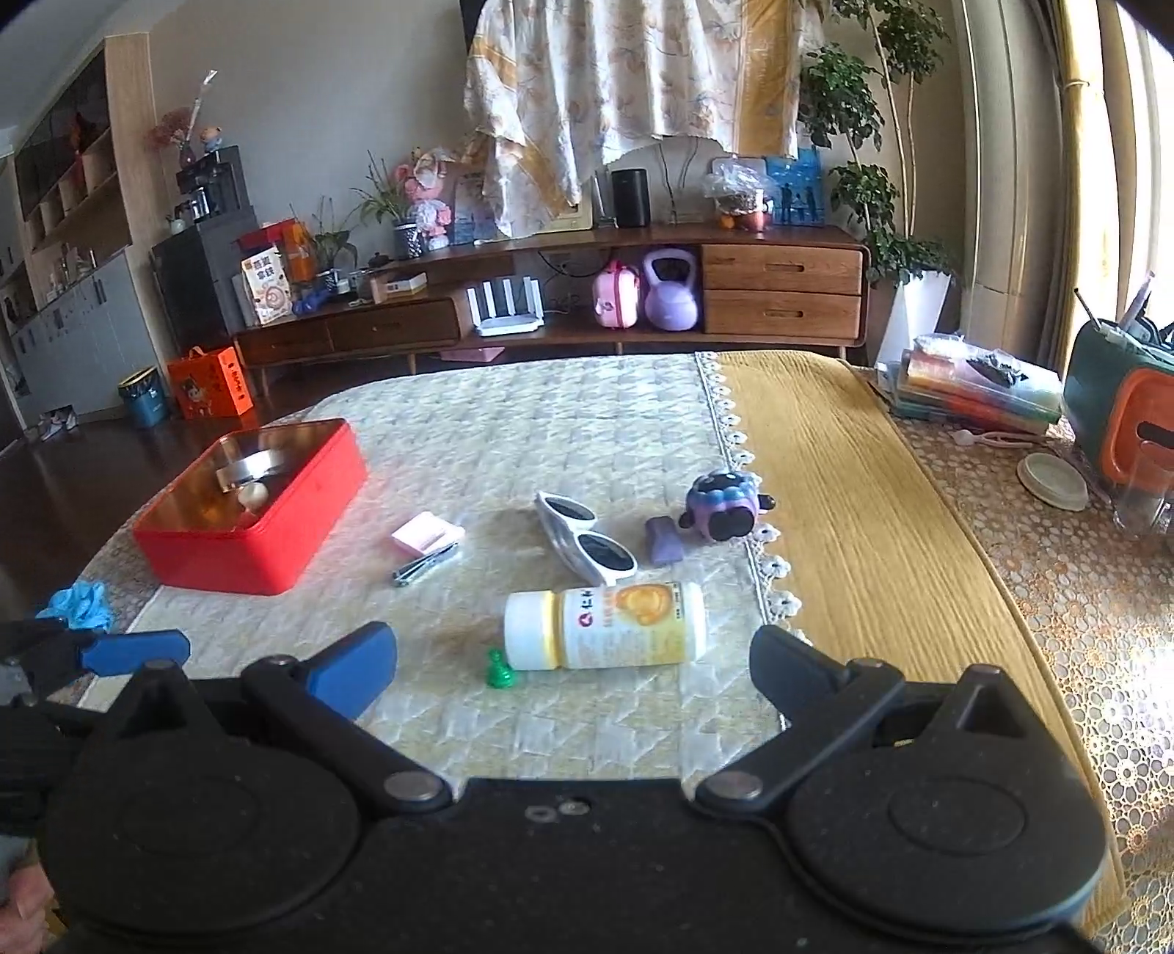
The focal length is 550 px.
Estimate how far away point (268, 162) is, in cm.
182.6
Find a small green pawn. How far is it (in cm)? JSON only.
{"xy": [499, 677], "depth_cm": 29.1}
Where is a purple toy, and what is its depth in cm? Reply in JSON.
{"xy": [723, 501], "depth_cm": 34.3}
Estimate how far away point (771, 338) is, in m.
1.56
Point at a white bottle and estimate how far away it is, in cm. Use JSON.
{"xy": [642, 624], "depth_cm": 27.0}
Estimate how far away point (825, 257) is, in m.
1.37
